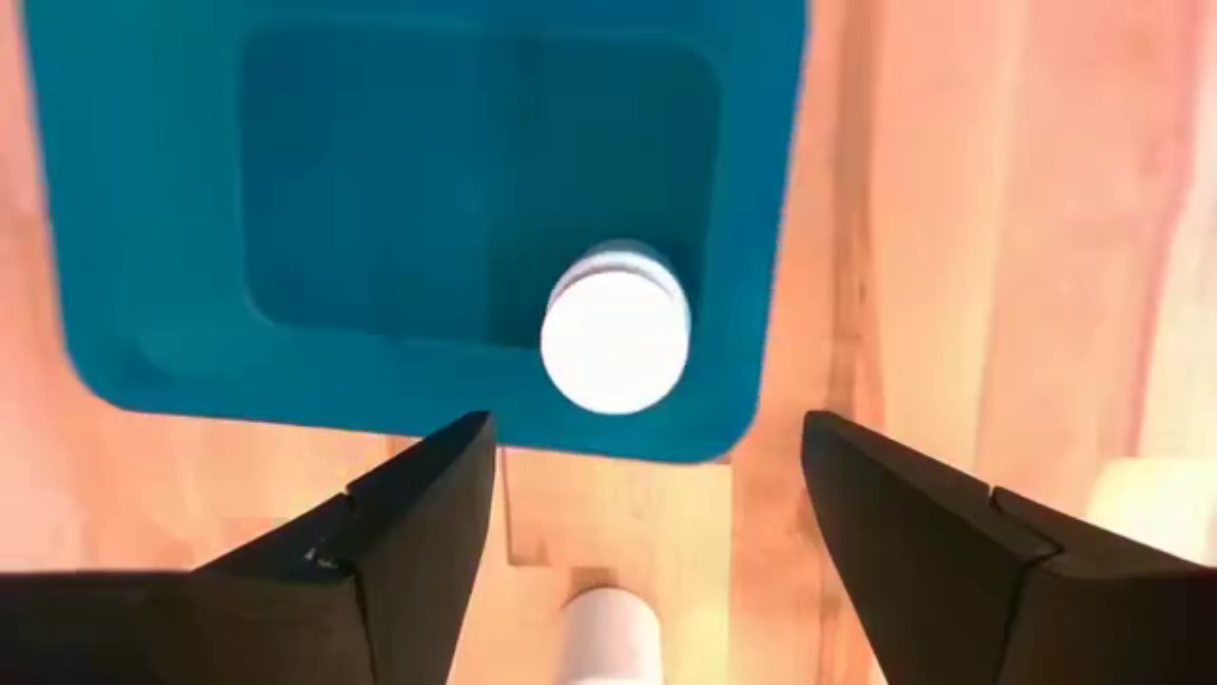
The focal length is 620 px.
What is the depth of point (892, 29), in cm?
19.7
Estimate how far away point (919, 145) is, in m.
0.204
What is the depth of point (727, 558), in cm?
24.1
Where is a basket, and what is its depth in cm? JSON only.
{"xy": [379, 210], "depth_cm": 21.8}
